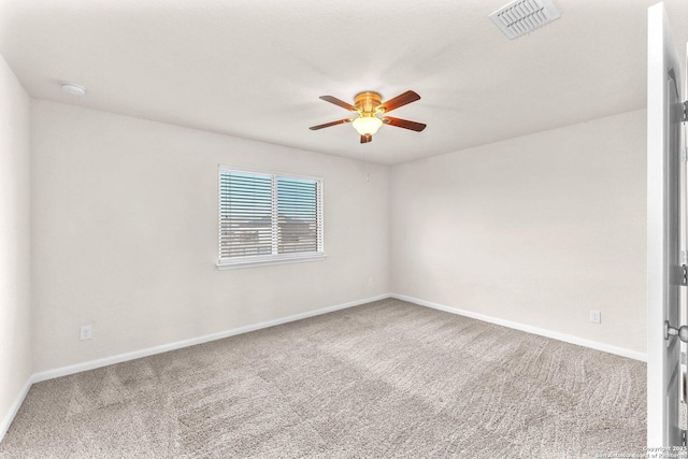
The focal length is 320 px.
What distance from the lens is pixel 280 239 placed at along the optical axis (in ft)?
13.9

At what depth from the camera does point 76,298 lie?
282 cm

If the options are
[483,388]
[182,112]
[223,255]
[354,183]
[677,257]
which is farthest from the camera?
[354,183]

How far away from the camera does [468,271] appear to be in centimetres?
446

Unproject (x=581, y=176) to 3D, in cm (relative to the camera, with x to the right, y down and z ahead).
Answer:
(254, -56, 338)

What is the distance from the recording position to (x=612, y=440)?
190 cm

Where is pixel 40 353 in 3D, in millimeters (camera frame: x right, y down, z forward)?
(-2559, 1042, 2664)

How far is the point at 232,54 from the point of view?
2008 millimetres

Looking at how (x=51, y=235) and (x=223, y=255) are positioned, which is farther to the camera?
(x=223, y=255)

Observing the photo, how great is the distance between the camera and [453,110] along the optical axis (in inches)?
117

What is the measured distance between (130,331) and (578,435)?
3723 millimetres

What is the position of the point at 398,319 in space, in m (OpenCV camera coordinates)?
(0.74, 1.23, 4.32)

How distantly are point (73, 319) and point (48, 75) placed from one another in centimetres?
200

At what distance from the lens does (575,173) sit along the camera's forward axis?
3.42 meters

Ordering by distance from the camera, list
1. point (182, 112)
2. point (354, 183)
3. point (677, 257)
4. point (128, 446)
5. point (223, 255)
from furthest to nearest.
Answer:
point (354, 183) > point (223, 255) > point (182, 112) > point (128, 446) > point (677, 257)

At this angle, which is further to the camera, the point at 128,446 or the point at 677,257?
the point at 128,446

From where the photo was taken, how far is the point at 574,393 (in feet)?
7.95

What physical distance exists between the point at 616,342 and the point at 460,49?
10.7 ft

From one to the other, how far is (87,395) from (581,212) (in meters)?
4.85

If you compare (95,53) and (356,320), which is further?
(356,320)

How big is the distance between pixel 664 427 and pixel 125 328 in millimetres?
3749

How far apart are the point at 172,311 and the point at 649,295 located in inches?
146

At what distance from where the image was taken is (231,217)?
379 centimetres
